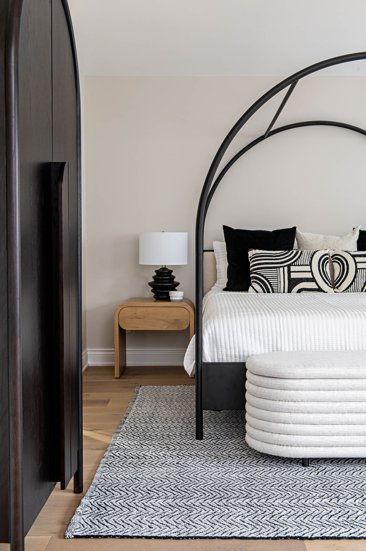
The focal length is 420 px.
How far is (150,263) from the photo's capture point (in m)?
3.43

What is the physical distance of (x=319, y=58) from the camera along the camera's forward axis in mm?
3436

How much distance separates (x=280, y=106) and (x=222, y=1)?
29.0 inches

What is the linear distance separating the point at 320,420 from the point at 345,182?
267 centimetres

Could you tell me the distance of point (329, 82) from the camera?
12.3 ft

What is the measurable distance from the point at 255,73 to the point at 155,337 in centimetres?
251

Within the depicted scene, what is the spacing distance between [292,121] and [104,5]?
1.87 m

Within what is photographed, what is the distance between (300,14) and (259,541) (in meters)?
3.01

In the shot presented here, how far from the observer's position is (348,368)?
5.76 ft

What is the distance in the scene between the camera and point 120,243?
12.6 ft

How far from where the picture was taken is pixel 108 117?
3.78 metres

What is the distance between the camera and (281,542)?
1.36 metres

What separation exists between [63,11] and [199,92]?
2.47 meters

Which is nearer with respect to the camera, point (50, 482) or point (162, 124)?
point (50, 482)

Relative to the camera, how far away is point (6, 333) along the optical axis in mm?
1032

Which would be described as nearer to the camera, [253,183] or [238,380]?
[238,380]

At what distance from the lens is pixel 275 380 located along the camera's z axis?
70.0 inches

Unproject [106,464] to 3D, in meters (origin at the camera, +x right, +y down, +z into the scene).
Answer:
(-0.34, 0.84, 1.89)

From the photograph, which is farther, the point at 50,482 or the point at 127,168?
the point at 127,168

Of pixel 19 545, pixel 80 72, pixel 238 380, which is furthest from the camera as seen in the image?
pixel 80 72

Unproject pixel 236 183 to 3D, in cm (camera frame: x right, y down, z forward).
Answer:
(48, -83, 381)

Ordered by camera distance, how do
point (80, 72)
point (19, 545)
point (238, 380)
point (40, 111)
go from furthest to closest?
point (80, 72)
point (238, 380)
point (40, 111)
point (19, 545)

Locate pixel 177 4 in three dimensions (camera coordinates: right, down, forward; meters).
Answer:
(-0.03, -1.71, 2.66)
